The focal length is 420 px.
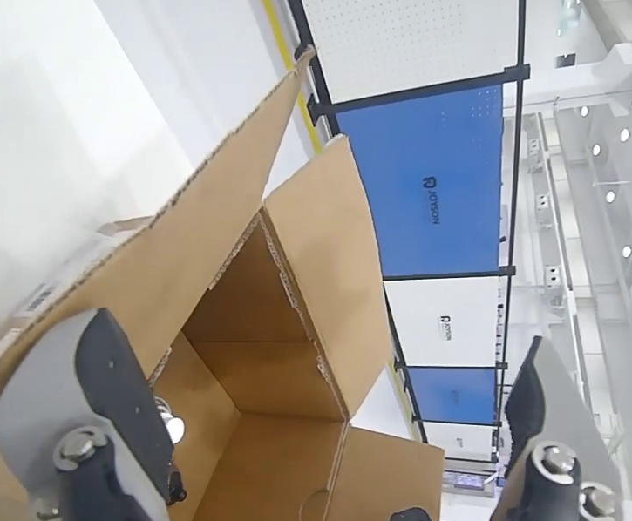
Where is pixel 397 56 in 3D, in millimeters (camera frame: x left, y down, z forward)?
(-421, -1054, 2295)

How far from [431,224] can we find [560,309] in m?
4.354

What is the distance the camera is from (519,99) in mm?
2272

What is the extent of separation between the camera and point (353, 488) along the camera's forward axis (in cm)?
43.1

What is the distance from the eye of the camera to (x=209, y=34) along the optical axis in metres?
1.716

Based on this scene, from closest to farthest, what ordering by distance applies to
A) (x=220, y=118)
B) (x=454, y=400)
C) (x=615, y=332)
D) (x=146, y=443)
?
(x=146, y=443)
(x=220, y=118)
(x=454, y=400)
(x=615, y=332)

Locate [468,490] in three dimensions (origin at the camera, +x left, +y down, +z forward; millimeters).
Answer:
(-2235, 3352, 5590)

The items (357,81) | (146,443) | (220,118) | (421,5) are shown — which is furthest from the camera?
(357,81)

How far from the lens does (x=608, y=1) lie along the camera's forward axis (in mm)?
6556

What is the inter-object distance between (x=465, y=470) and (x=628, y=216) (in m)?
4.633

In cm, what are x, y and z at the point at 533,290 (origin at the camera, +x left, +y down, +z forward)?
(-326.9, 44.6, 616.7)

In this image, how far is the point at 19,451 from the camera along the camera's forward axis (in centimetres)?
7.3

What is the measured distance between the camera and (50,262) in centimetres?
33.5

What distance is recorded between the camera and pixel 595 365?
5.729 m

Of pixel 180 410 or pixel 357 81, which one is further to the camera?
pixel 357 81

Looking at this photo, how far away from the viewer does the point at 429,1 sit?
2081 mm

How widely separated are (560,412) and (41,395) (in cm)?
11.0

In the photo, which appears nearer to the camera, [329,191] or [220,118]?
[329,191]

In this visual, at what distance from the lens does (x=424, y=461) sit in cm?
44.1

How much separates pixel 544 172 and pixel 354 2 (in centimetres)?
589.1

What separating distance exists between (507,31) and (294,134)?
114.9cm

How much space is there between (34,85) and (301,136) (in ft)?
7.320

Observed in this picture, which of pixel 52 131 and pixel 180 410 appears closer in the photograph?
pixel 52 131
